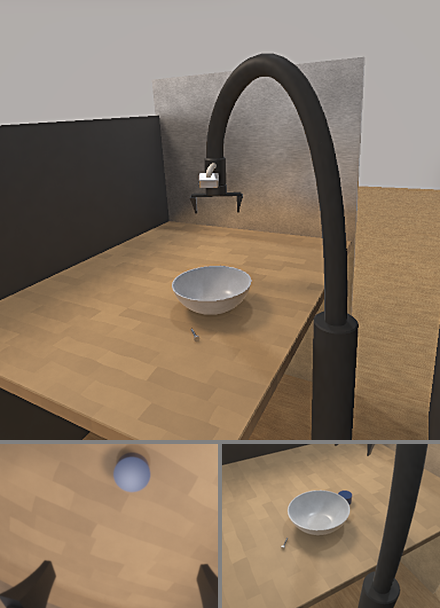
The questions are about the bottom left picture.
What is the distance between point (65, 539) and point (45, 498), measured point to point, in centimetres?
The distance is about 9.0 cm.

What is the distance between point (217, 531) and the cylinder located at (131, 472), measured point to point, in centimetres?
The distance is about 20.4 cm.

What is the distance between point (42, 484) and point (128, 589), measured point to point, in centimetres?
The distance is about 28.9 cm.

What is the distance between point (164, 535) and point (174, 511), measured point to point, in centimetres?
The distance is about 5.1 cm.

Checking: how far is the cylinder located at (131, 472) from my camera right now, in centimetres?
About 25.2 cm from the camera.

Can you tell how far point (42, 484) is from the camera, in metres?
Close to 0.315 m.

